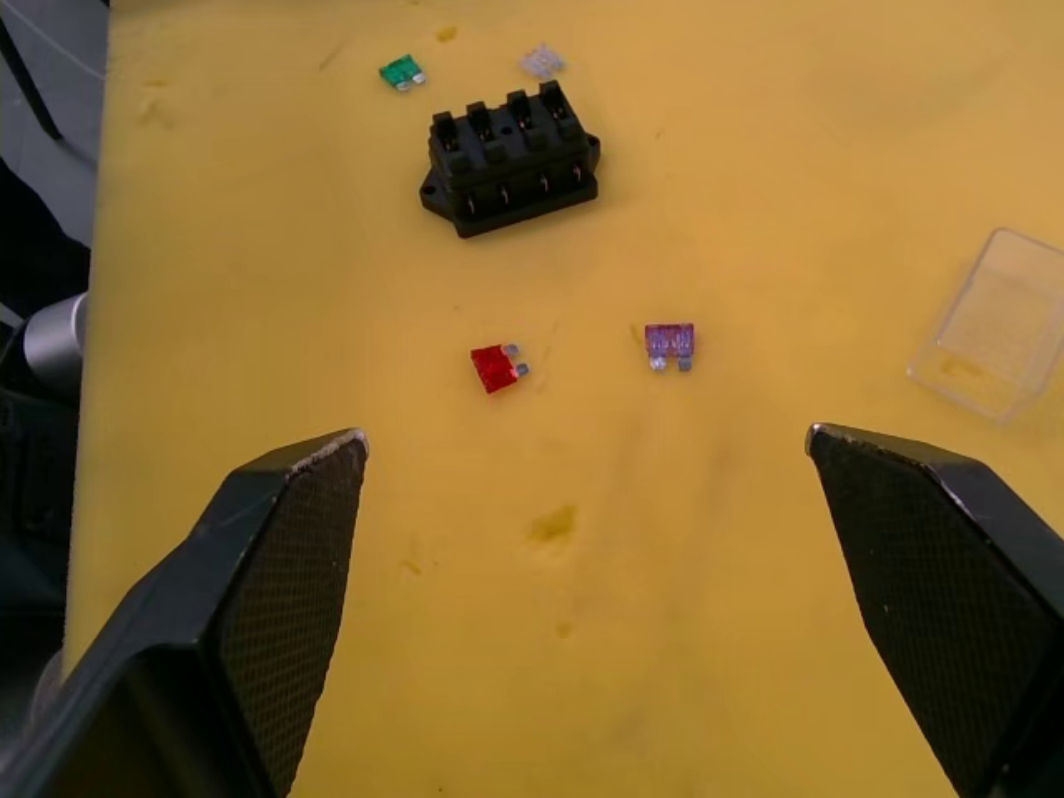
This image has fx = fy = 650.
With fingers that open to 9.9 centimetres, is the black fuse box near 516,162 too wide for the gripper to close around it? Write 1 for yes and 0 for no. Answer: 0
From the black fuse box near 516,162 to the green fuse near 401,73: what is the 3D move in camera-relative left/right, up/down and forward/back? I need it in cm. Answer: 6.0 centimetres to the left, 6.8 centimetres up, 6.3 centimetres forward
